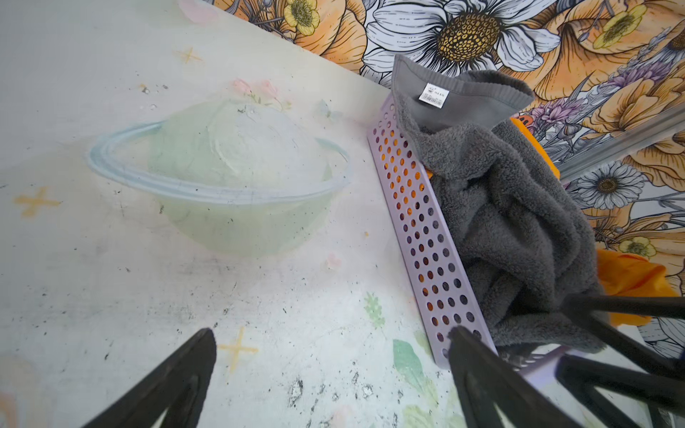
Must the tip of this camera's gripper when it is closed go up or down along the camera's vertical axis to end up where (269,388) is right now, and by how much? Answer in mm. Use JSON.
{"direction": "down", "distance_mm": 87}

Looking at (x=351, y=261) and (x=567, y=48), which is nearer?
(x=351, y=261)

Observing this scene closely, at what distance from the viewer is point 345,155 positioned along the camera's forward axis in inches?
13.71

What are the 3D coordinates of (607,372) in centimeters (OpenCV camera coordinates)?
(13.8, 7.8, 12.2)

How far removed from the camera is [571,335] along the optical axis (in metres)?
0.218

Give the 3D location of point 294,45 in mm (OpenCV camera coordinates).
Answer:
(-68, -257, 411)

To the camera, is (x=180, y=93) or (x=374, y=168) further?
(x=374, y=168)

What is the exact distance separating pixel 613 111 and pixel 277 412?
86.9 centimetres

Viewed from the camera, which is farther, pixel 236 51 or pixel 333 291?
pixel 236 51

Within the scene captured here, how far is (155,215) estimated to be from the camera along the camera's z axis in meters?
0.213

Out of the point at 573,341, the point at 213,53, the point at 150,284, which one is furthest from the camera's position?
the point at 213,53

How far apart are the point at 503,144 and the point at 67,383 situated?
0.395 m

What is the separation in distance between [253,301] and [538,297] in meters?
0.278

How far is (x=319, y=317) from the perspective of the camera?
0.235 meters

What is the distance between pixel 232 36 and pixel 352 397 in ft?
1.474

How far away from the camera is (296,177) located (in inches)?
11.62

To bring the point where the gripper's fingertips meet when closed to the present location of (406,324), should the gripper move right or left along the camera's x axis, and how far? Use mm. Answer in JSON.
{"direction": "right", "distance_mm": 83}

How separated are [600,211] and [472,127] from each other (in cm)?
69.7

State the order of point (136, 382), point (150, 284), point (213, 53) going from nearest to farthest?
point (136, 382), point (150, 284), point (213, 53)

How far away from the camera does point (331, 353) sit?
226 millimetres

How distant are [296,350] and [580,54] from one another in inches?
26.42

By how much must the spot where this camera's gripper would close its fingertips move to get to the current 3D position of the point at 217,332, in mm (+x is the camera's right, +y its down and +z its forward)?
(-94, 45, 102)

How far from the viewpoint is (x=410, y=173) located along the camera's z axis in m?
0.297

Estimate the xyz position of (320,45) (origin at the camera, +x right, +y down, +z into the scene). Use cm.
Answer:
(-2.4, -27.0, 43.1)

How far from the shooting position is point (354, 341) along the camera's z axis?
23.9cm

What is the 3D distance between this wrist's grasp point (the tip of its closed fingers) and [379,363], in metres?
0.181

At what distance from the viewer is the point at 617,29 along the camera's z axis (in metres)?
0.415
